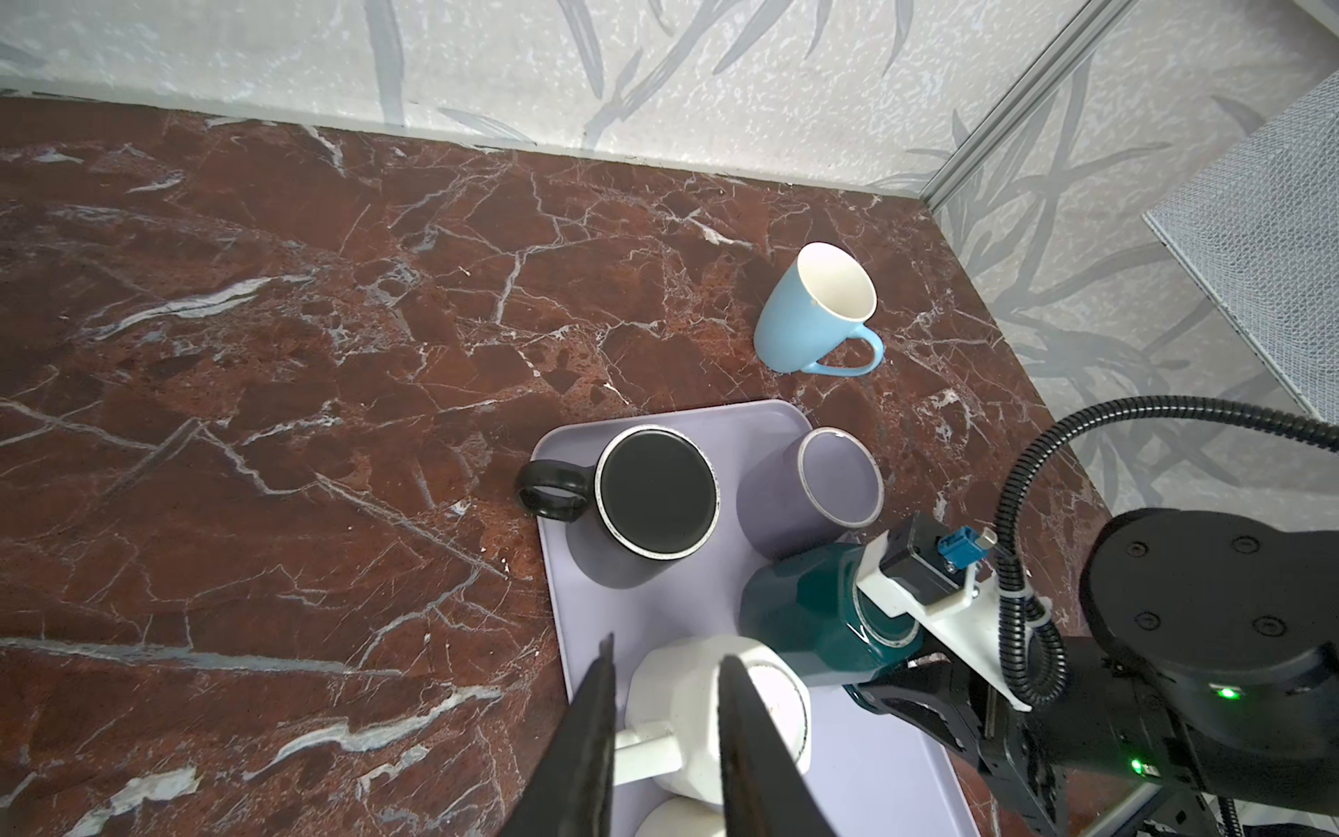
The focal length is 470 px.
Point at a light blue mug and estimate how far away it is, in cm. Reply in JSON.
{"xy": [797, 309], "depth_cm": 42.0}
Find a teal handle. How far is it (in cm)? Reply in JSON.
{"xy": [862, 333], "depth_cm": 42.1}
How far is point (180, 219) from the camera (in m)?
0.353
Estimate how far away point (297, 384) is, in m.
0.331
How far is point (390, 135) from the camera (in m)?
0.454
